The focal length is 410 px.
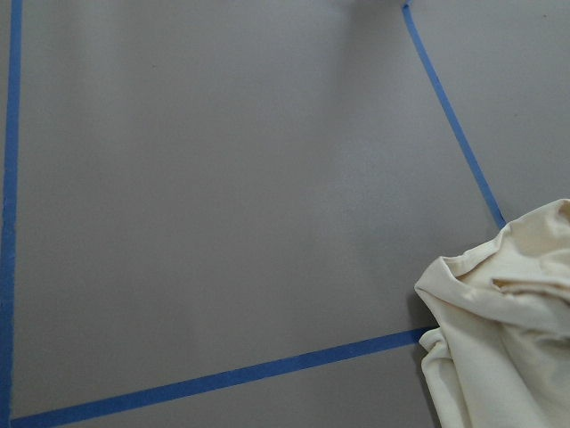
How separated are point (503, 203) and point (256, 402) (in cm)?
27.5

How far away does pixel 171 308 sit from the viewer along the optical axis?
0.301 m

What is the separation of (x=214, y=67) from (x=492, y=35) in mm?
318

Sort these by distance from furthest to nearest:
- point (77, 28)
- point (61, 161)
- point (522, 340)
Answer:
1. point (77, 28)
2. point (61, 161)
3. point (522, 340)

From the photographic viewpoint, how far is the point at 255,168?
1.173ft

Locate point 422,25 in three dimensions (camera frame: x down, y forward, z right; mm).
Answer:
(-212, 459, 152)

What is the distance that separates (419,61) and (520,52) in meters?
0.127

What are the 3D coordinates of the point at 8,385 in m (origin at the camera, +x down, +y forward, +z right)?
(0.110, 0.268, -0.180)

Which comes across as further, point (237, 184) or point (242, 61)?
point (242, 61)

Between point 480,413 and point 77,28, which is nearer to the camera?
point 480,413

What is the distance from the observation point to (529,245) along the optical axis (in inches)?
13.48

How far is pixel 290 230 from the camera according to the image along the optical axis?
33.8 centimetres

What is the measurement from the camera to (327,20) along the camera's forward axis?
443mm

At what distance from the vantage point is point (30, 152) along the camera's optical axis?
13.22 inches

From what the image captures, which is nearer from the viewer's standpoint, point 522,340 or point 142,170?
point 522,340

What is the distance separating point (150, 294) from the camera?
0.993 ft

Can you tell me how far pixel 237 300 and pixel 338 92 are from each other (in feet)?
0.738

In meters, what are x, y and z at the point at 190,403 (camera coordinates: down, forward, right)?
(0.125, 0.277, -0.064)

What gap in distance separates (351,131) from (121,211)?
0.701 feet

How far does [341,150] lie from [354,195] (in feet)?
0.152

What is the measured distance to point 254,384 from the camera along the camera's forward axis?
28.7 centimetres

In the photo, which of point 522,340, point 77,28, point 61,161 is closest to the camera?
point 522,340

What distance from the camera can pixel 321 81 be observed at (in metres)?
0.407
